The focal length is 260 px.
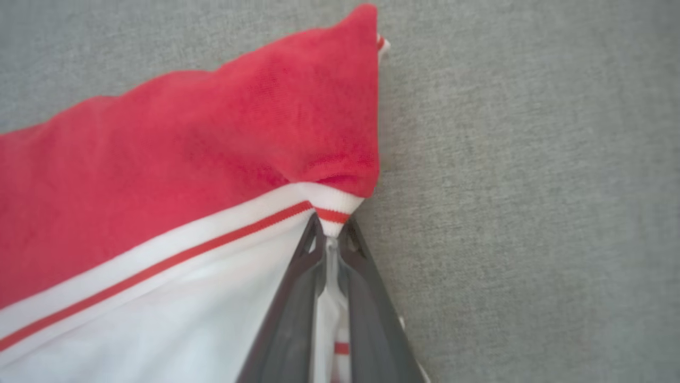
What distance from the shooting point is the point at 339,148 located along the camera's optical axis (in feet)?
0.30

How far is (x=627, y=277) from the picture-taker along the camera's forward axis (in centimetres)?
8.8

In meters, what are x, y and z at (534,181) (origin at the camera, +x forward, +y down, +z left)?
(0.094, -0.003, -0.072)

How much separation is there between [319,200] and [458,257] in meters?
0.05

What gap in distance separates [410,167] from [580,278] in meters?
0.07

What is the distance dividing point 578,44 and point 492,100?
0.04 m

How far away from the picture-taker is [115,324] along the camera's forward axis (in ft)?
0.34

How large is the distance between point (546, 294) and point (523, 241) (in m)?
0.02

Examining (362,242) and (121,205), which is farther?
(121,205)

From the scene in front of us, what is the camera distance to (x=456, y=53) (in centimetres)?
10.0

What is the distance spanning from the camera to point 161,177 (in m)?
0.10

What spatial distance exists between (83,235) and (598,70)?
22.1cm

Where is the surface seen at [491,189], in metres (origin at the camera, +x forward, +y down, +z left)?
(0.095, 0.000, -0.056)

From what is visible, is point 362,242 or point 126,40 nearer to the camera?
point 362,242

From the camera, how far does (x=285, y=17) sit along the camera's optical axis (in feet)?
0.35

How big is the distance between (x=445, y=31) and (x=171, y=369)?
0.17 metres

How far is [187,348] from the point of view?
9.9cm

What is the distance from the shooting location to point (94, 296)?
106mm

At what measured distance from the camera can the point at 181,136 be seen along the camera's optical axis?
98 mm

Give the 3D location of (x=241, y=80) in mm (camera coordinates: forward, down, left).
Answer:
(94, -40, 35)
